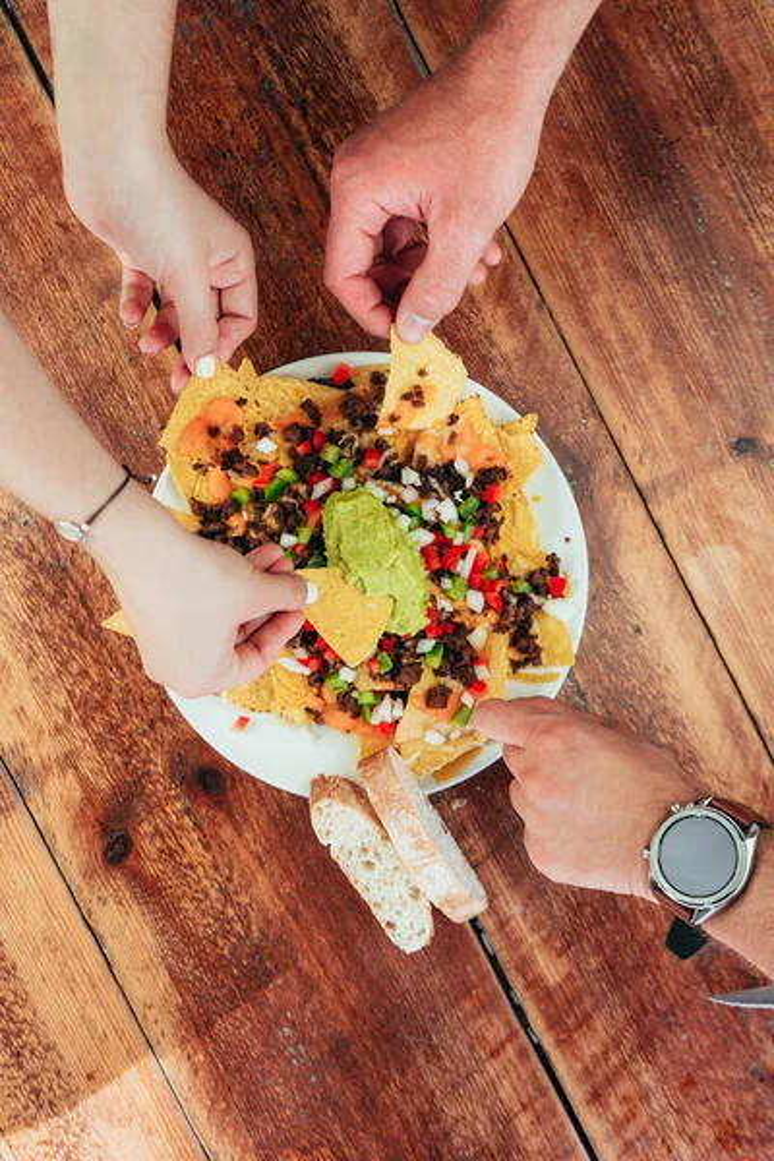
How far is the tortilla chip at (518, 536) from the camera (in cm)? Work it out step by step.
Edges: (506, 493), (527, 571)
Real size ≈ 4.3 cm
Apparent size = √((527 − 506)² + (571 − 493)²) = 81 px
Focal length ≈ 1320 px
Depth = focal length × real size ÷ apparent size = 1320 × 4.3 ÷ 81 = 70.1 cm
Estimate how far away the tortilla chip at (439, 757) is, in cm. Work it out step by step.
Edges: (401, 756), (482, 742)
Real size ≈ 4.3 cm
Apparent size = √((482 − 401)² + (756 − 742)²) = 82 px
Depth = focal length × real size ÷ apparent size = 1320 × 4.3 ÷ 82 = 69.2 cm
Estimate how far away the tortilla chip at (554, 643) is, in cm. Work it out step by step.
Edges: (547, 612), (556, 668)
Real size ≈ 3.0 cm
Apparent size = √((556 − 547)² + (668 − 612)²) = 57 px
Depth = focal length × real size ÷ apparent size = 1320 × 3.0 ÷ 57 = 69.5 cm
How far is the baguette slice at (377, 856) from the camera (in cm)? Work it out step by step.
Edges: (316, 778), (420, 951)
Real size ≈ 10.8 cm
Apparent size = √((420 − 316)² + (951 − 778)²) = 202 px
Depth = focal length × real size ÷ apparent size = 1320 × 10.8 ÷ 202 = 70.6 cm
